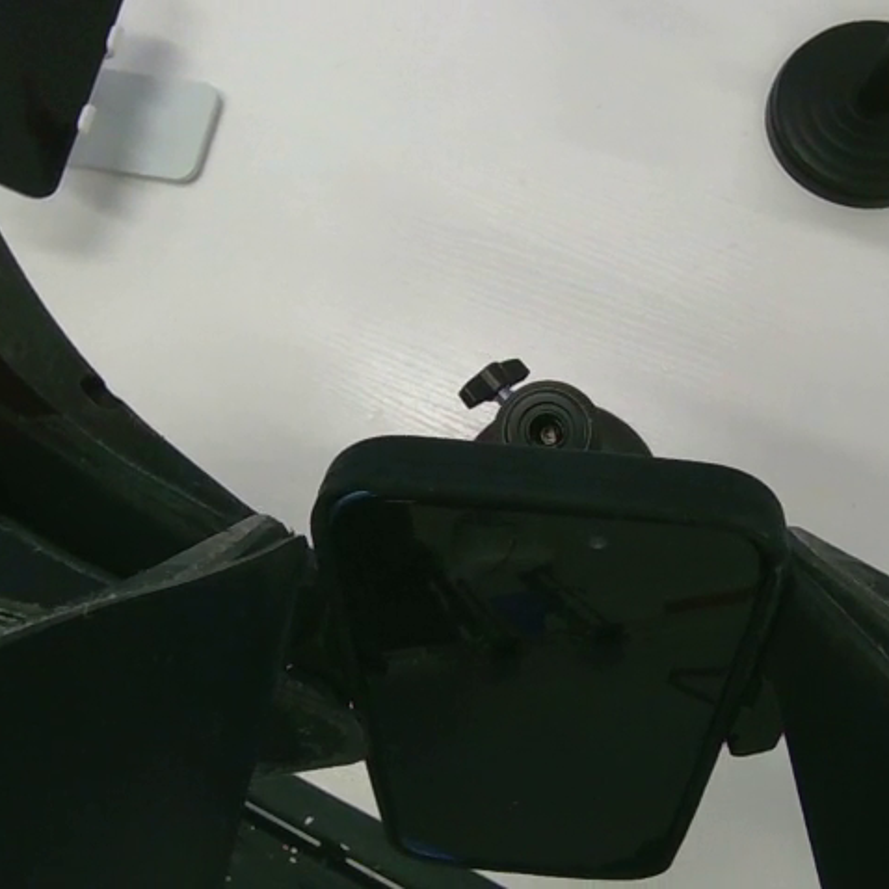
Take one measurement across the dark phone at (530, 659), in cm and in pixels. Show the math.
Physical span ≈ 6.8 cm
Opposite edges: (345, 645), (750, 677)
Apparent span = √((750 - 345)² + (677 - 645)²) = 406 px
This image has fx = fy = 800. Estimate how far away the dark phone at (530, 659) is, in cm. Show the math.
Depth = focal length · physical span / apparent span = 800 · 6.8 / 406 = 13.4 cm
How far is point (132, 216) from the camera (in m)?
0.485
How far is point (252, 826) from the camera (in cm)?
41.0
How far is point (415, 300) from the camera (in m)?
0.459
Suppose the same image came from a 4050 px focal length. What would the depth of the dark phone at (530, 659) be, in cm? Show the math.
Depth = focal length · physical span / apparent span = 4050 · 6.8 / 406 = 67.8 cm
